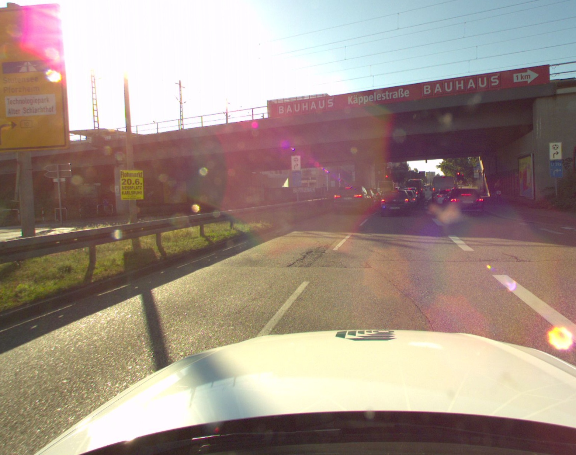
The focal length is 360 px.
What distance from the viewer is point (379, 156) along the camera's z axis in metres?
39.4

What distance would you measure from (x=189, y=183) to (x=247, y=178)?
1297 cm

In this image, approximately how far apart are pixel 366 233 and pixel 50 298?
852cm

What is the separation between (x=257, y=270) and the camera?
7122 millimetres

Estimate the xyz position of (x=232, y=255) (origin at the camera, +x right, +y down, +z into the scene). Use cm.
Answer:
(-121, 62, 892)

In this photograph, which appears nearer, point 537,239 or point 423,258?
point 423,258

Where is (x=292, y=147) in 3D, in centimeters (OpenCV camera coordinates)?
(53, -632, 2859)

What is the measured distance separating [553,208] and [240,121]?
22.6m

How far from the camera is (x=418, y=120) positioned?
73.3 feet

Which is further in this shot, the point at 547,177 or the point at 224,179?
the point at 224,179

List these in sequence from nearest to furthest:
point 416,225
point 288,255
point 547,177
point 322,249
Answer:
1. point 288,255
2. point 322,249
3. point 416,225
4. point 547,177

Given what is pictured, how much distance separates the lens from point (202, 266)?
7.89 meters

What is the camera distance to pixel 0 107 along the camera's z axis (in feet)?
29.2

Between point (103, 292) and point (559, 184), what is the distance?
20.5 metres

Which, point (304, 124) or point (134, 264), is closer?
point (134, 264)

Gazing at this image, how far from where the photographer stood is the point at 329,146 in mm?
29012

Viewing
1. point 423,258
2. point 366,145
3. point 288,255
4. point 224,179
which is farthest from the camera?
point 224,179

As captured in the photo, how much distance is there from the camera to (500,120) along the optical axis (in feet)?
64.3

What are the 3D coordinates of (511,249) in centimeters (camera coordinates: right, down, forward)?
(533, 56, 777)

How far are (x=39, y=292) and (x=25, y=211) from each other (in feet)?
112

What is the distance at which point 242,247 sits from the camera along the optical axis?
33.3ft

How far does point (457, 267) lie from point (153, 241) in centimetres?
787

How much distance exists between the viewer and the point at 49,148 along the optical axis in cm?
872
